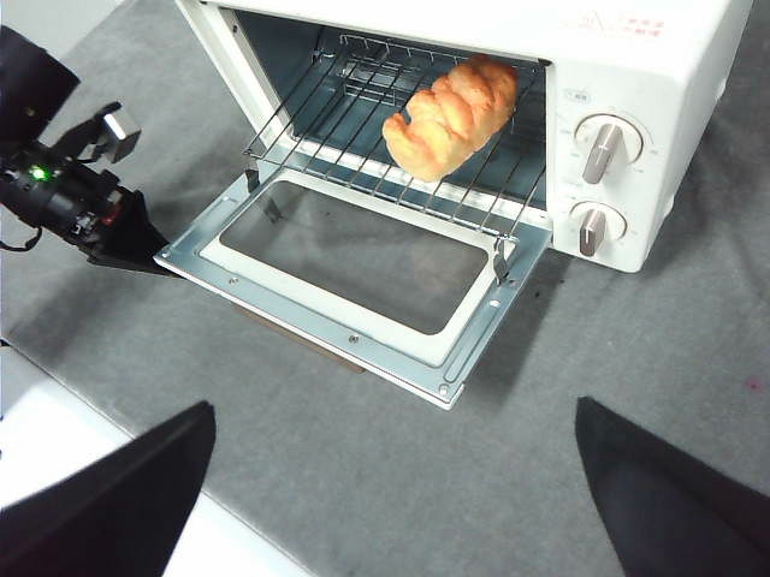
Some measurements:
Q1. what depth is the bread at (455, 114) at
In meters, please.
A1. roughly 0.371 m

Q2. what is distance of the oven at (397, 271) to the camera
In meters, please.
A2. roughly 0.479 m

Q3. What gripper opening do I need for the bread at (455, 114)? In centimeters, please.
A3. roughly 5.4 cm

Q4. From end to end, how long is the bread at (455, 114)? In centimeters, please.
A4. roughly 10.5 cm

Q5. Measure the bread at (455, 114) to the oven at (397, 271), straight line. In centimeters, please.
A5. roughly 15.4 cm

